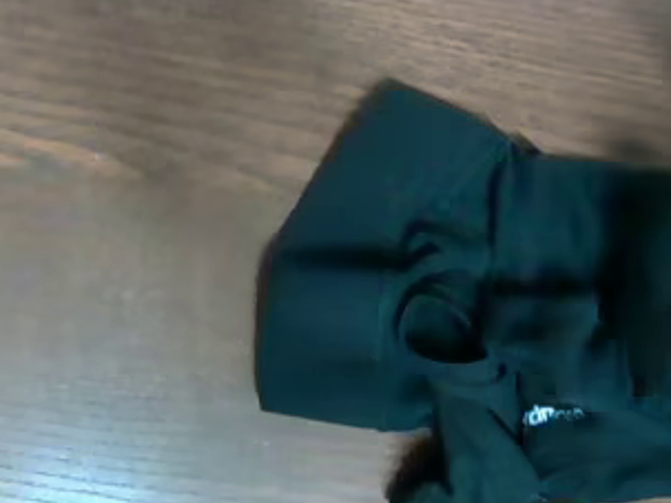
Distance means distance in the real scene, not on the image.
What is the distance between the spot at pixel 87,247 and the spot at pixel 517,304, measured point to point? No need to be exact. Somewhere around 23 centimetres.
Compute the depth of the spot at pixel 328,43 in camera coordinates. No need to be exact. Roughly 42 centimetres.
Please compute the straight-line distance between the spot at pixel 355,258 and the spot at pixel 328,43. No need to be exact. Close to 13 centimetres.
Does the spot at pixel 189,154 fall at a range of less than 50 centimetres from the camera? Yes
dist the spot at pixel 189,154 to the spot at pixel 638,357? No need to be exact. Estimated: 27 centimetres.
